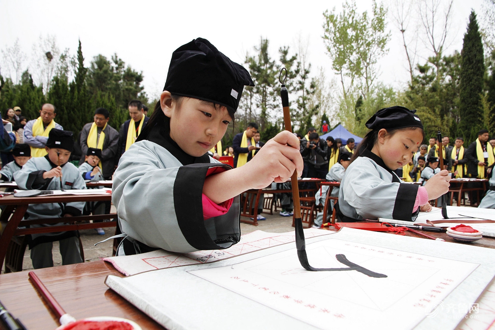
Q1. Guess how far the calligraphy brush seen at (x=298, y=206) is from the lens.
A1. Approximately 60.3 centimeters

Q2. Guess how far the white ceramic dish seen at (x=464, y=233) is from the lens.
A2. Approximately 83.6 centimeters

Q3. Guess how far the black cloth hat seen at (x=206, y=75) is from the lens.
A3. Approximately 74.7 centimeters

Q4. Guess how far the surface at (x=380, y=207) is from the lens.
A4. Approximately 109.6 centimeters

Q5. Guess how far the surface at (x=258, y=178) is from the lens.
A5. Approximately 57.9 centimeters

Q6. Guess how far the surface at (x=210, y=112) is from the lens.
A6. Approximately 75.3 centimeters

